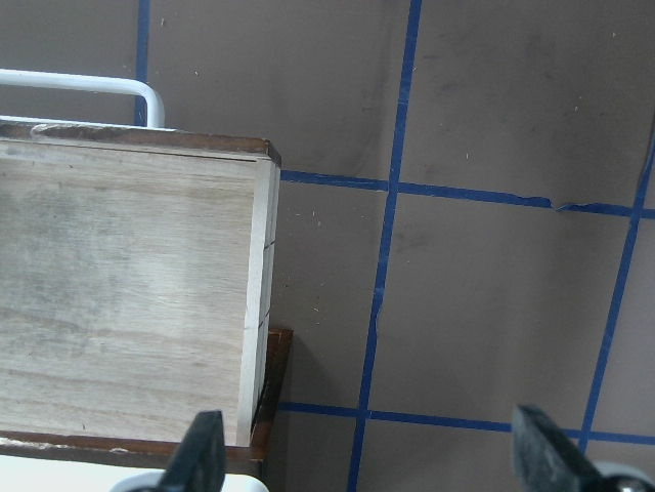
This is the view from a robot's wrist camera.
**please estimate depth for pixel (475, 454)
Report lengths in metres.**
About 0.508 metres from the camera.

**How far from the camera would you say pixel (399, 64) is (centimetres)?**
43.4 centimetres or so.

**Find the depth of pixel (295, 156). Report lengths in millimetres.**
Depth: 450 millimetres.

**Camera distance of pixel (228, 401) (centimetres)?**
Close to 35.5 centimetres.

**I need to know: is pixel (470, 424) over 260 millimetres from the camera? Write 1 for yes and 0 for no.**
1

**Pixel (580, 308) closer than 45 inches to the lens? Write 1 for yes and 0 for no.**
1

